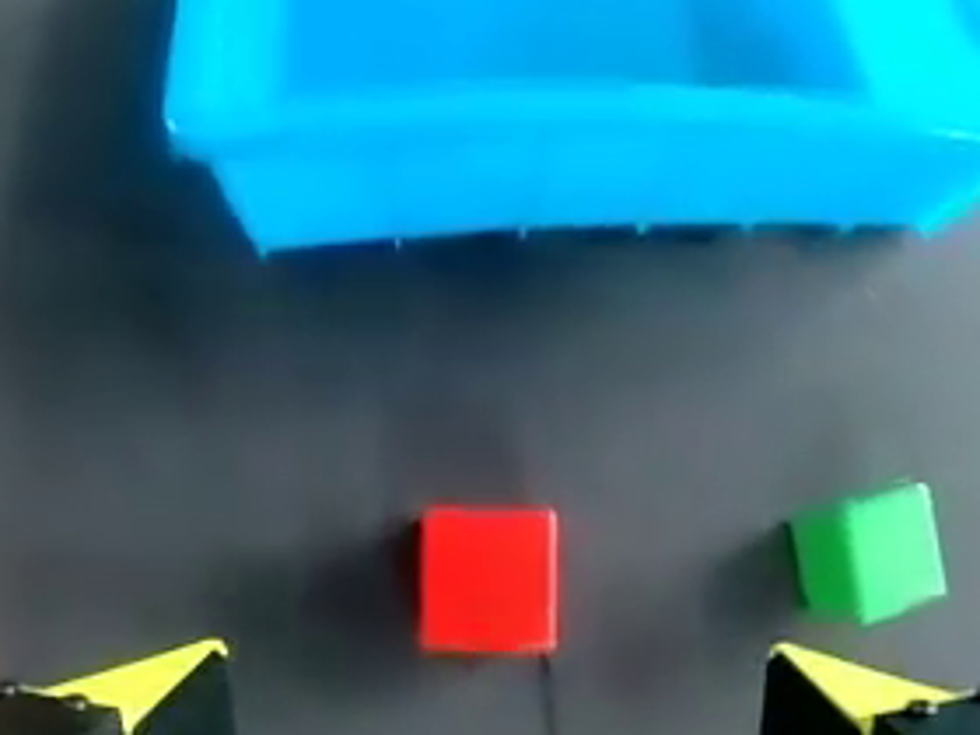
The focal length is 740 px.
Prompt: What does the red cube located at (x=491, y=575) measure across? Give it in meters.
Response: 0.031 meters

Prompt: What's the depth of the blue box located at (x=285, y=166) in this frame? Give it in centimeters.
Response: 15.0 centimeters

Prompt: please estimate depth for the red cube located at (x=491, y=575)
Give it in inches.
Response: 6.1 inches

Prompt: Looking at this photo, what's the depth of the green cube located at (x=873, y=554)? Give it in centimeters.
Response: 16.2 centimeters

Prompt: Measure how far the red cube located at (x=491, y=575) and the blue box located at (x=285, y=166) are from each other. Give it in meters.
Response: 0.099 meters

